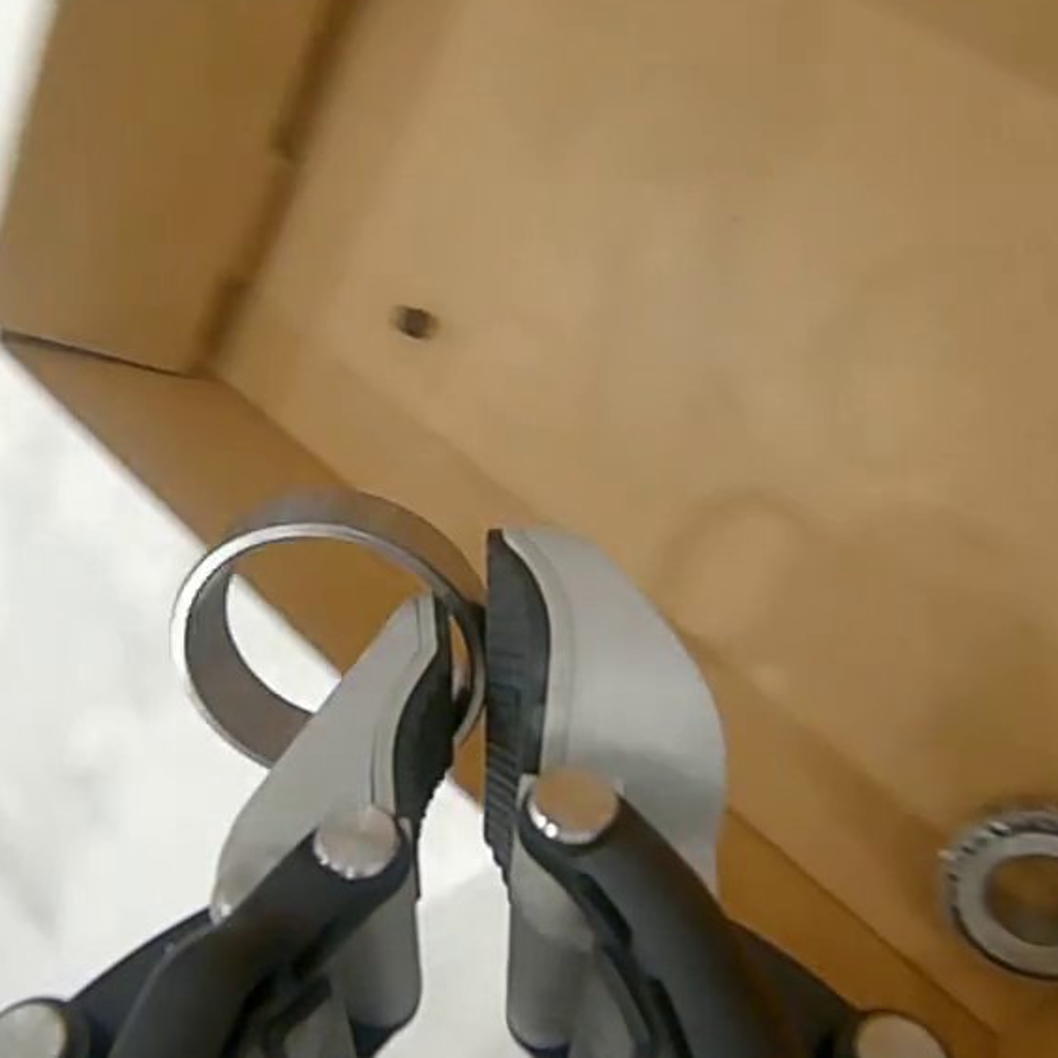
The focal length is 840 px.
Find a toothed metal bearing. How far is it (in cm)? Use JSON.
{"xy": [1045, 888], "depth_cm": 18.7}
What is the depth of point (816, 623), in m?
0.208
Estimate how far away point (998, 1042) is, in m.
0.198
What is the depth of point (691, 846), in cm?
9.3
